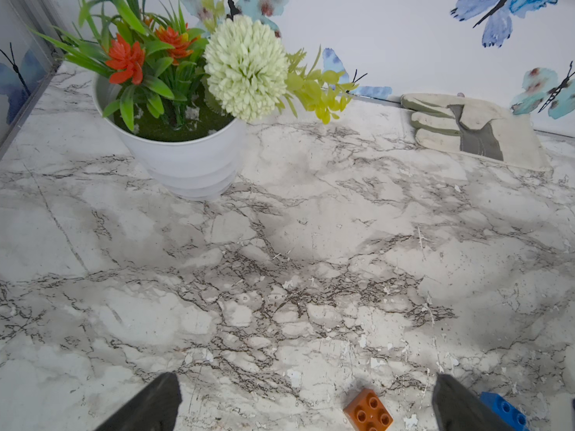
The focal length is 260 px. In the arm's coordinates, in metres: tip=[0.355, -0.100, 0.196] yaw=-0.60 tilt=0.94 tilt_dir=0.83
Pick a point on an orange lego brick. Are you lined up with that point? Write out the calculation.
Orange lego brick: at (372, 420)
Where the gripper would land, going straight down: (269, 378)
Error right in the image ≈ 0.095 m
Error up in the image ≈ -0.032 m
Image right, in the arm's axes = (cos(yaw), sin(yaw)) = (cos(-0.60), sin(-0.60)) = (0.825, -0.565)
Image up, in the arm's axes = (-sin(yaw), cos(yaw)) = (0.565, 0.825)
Move = error right * image right + error up * image up = 0.095 * (0.825, -0.565) + (-0.032) * (0.565, 0.825) = (0.060, -0.080) m
Target = tip + move = (0.355, -0.100) + (0.060, -0.080) = (0.415, -0.180) m
Length of the move = sqrt(0.060^2 + (-0.080)^2) = 0.100 m
Lined up (within 0.02 m)? 0.100 >= 0.02, so no
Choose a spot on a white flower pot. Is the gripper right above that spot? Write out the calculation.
White flower pot: at (196, 167)
Where the gripper would land, going straight down: (269, 378)
Error right in the image ≈ -0.080 m
Error up in the image ≈ 0.165 m
Image right, in the arm's axes = (cos(yaw), sin(yaw)) = (cos(-0.60), sin(-0.60)) = (0.825, -0.565)
Image up, in the arm's axes = (-sin(yaw), cos(yaw)) = (0.565, 0.825)
Move = error right * image right + error up * image up = -0.080 * (0.825, -0.565) + 0.165 * (0.565, 0.825) = (0.027, 0.181) m
Target = tip + move = (0.355, -0.100) + (0.027, 0.181) = (0.382, 0.081) m
Length of the move = sqrt(0.027^2 + 0.181^2) = 0.183 m
Lined up (within 0.02 m)? 0.183 >= 0.02, so no
